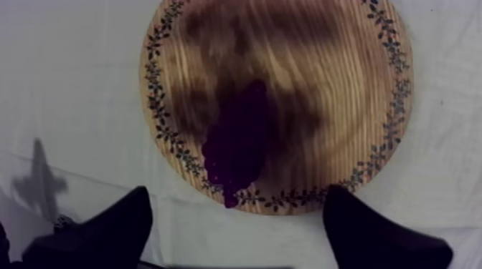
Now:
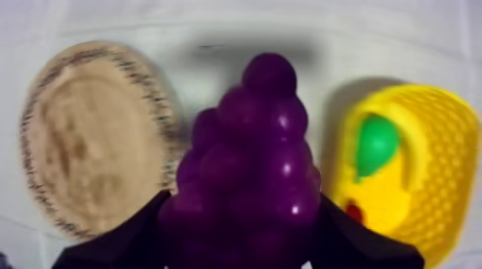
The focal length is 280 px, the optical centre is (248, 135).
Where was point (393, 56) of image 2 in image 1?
out of view
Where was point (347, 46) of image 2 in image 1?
out of view
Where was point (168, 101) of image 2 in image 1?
[400, 30]
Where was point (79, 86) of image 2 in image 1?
out of view
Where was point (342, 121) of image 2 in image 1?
out of view
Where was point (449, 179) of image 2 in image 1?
out of view
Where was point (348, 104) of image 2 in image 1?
out of view
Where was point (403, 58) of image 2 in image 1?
out of view
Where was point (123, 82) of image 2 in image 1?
out of view
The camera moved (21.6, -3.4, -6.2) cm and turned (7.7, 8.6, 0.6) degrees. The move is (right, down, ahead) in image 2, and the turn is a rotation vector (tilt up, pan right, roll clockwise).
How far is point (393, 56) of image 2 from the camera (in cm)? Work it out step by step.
Match in image 1: out of view, so can't triangulate
Estimated depth: about 33.3 cm
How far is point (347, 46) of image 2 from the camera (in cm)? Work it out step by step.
Match in image 1: out of view, so can't triangulate
Estimated depth: about 33.4 cm
